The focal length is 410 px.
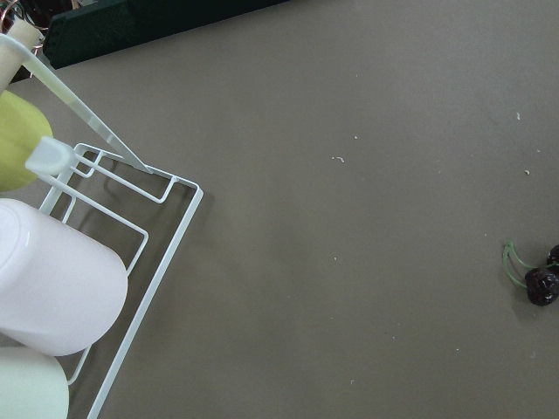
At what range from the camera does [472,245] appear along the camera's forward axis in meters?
0.335

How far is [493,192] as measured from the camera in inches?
13.69

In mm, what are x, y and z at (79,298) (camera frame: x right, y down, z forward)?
(-111, 48, 225)

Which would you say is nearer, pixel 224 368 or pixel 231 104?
pixel 224 368

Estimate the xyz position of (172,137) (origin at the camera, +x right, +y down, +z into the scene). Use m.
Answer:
(-0.103, -0.072, 0.391)

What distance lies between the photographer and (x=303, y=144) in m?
0.377

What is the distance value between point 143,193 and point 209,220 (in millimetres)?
63

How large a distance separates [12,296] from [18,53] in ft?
0.426

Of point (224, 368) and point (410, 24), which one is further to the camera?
point (410, 24)

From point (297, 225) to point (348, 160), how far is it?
77mm

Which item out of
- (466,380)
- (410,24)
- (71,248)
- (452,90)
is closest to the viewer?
(71,248)

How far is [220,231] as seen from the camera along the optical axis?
0.357 m

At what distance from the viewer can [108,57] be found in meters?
0.429

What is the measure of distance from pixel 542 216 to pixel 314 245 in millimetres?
191

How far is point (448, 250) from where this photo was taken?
13.20 inches

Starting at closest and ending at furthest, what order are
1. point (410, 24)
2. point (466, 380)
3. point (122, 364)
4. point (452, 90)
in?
1. point (466, 380)
2. point (122, 364)
3. point (452, 90)
4. point (410, 24)

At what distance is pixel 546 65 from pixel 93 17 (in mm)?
436

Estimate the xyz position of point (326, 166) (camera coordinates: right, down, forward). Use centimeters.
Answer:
(4.2, -4.1, 36.8)

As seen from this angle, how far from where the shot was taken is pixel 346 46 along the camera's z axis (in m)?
0.407

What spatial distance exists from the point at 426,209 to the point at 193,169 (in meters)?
0.211

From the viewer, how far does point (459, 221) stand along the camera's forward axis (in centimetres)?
34.2

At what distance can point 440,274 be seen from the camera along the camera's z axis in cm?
33.0

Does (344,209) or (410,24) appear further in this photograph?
(410,24)
